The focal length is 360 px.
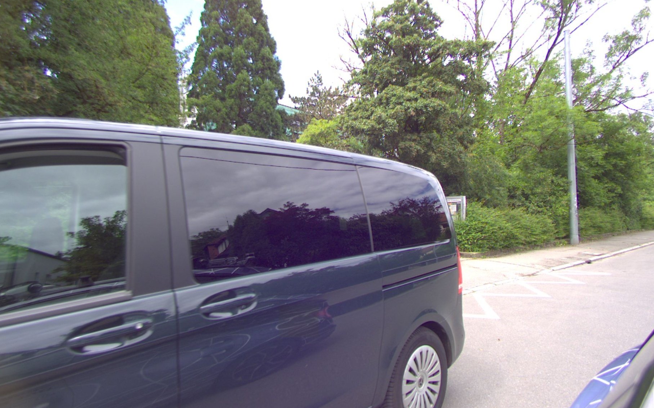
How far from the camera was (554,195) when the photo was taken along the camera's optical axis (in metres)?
15.0

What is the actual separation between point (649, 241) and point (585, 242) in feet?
11.2

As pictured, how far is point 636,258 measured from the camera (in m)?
11.6

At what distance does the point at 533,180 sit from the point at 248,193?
1731 cm

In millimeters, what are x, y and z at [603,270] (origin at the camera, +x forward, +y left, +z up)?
(8980, -6772, -1587)

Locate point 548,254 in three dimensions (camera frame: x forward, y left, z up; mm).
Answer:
(11703, -7088, -1552)

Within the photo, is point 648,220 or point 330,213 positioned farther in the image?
point 648,220

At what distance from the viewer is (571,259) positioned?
1098 centimetres

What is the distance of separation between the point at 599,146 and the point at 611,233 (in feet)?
15.4

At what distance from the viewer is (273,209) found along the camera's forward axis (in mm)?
1729

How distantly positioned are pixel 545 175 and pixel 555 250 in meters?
3.92

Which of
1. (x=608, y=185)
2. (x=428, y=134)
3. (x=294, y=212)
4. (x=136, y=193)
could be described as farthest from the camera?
(x=608, y=185)

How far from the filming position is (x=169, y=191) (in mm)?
1434

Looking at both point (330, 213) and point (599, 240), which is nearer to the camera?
point (330, 213)

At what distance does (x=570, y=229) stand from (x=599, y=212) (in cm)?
301

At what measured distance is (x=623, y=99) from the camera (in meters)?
17.8

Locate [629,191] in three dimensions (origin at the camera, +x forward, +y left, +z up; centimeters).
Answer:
(2224, -1835, 75)

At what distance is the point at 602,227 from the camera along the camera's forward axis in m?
18.9

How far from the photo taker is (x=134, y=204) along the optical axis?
4.41 ft

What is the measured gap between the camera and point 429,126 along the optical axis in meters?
13.6

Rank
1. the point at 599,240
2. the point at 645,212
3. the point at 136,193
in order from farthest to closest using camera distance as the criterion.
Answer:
the point at 645,212
the point at 599,240
the point at 136,193

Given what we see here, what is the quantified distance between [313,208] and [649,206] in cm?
3175

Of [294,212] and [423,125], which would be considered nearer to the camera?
[294,212]
